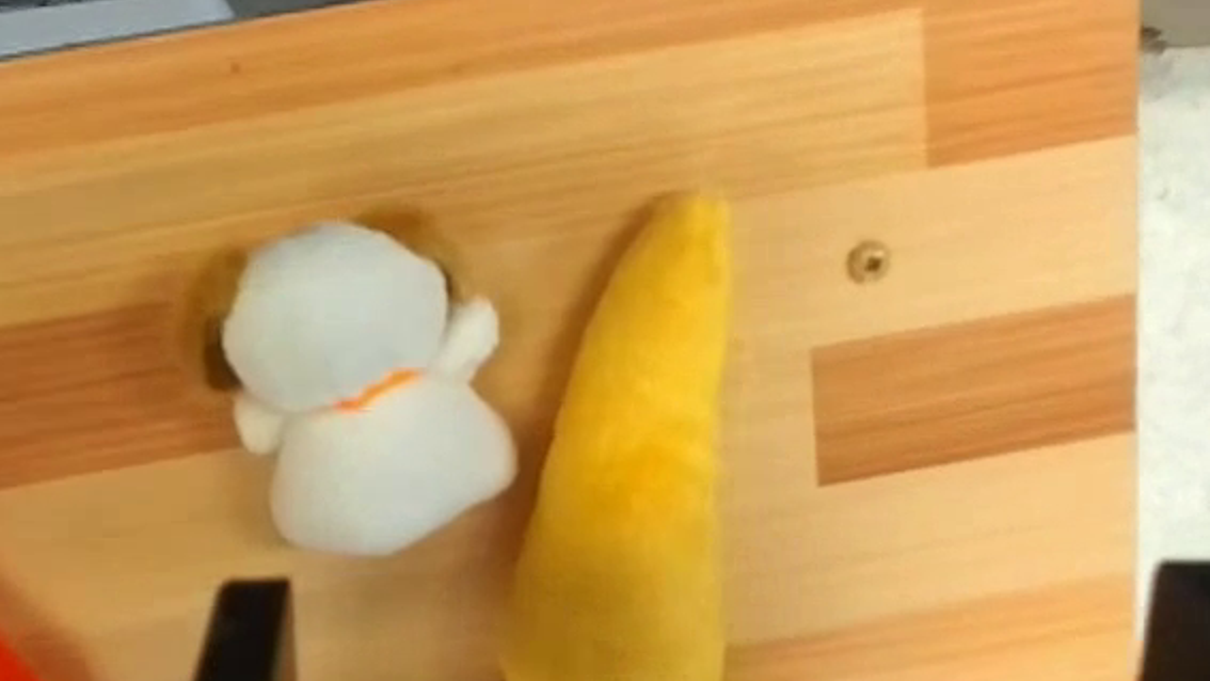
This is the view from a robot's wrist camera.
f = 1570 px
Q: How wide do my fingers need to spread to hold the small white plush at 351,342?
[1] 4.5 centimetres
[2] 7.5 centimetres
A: 1
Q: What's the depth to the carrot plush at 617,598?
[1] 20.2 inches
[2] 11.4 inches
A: 2
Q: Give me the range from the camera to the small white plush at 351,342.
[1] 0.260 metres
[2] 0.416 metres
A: 1
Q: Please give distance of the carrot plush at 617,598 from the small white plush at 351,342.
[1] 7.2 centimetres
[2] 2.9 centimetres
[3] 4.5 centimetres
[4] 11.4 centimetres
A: 1
